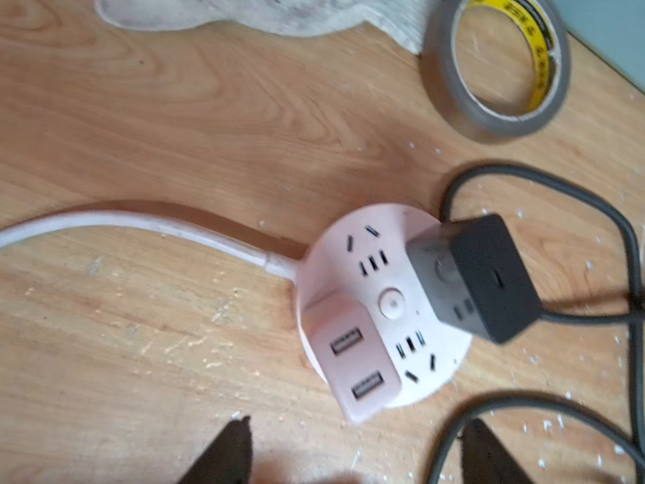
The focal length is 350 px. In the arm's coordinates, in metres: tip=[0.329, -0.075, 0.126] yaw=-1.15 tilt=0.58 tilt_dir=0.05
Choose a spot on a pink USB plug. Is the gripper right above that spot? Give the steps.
Pink USB plug: at (353, 361)
Going straight down, the gripper lands at: (324, 385)
Offset right in the image ~ 0.011 m
Offset up in the image ~ 0.008 m
Image right, in the arm's axes = (cos(yaw), sin(yaw)) = (cos(-1.15), sin(-1.15)) = (0.408, -0.913)
Image up, in the arm's axes = (-sin(yaw), cos(yaw)) = (0.913, 0.408)
Move = offset right * image right + offset up * image up = 0.011 * (0.408, -0.913) + 0.008 * (0.913, 0.408) = (0.012, -0.007) m
Target = tip + move = (0.329, -0.075) + (0.012, -0.007) = (0.341, -0.082) m
Length of the move = sqrt(0.012**2 + (-0.007)**2) = 0.014 m
Lined up (within 0.02 m)? 0.014 < 0.02, so yes
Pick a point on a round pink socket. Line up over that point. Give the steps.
Round pink socket: at (385, 306)
Going straight down, the gripper lands at: (324, 385)
Offset right in the image ~ 0.039 m
Offset up in the image ~ 0.022 m
Image right, in the arm's axes = (cos(yaw), sin(yaw)) = (cos(-1.15), sin(-1.15)) = (0.408, -0.913)
Image up, in the arm's axes = (-sin(yaw), cos(yaw)) = (0.913, 0.408)
Move = offset right * image right + offset up * image up = 0.039 * (0.408, -0.913) + 0.022 * (0.913, 0.408) = (0.036, -0.027) m
Target = tip + move = (0.329, -0.075) + (0.036, -0.027) = (0.365, -0.102) m
Length of the move = sqrt(0.036**2 + (-0.027)**2) = 0.045 m
Lined up before the move (within 0.02 m)? 0.045 >= 0.02, so no
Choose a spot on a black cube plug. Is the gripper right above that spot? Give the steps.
Black cube plug: at (473, 280)
Going straight down, the gripper lands at: (324, 385)
Offset right in the image ~ 0.059 m
Offset up in the image ~ 0.037 m
Image right, in the arm's axes = (cos(yaw), sin(yaw)) = (cos(-1.15), sin(-1.15)) = (0.408, -0.913)
Image up, in the arm's axes = (-sin(yaw), cos(yaw)) = (0.913, 0.408)
Move = offset right * image right + offset up * image up = 0.059 * (0.408, -0.913) + 0.037 * (0.913, 0.408) = (0.058, -0.039) m
Target = tip + move = (0.329, -0.075) + (0.058, -0.039) = (0.387, -0.114) m
Length of the move = sqrt(0.058**2 + (-0.039)**2) = 0.070 m
Lined up (within 0.02 m)? 0.070 >= 0.02, so no
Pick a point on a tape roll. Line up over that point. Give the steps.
Tape roll: at (494, 51)
Going straight down, the gripper lands at: (324, 385)
Offset right in the image ~ 0.125 m
Offset up in the image ~ 0.176 m
Image right, in the arm's axes = (cos(yaw), sin(yaw)) = (cos(-1.15), sin(-1.15)) = (0.408, -0.913)
Image up, in the arm's axes = (-sin(yaw), cos(yaw)) = (0.913, 0.408)
Move = offset right * image right + offset up * image up = 0.125 * (0.408, -0.913) + 0.176 * (0.913, 0.408) = (0.212, -0.042) m
Target = tip + move = (0.329, -0.075) + (0.212, -0.042) = (0.541, -0.117) m
Length of the move = sqrt(0.212**2 + (-0.042)**2) = 0.216 m
Lined up before the move (within 0.02 m)? 0.216 >= 0.02, so no
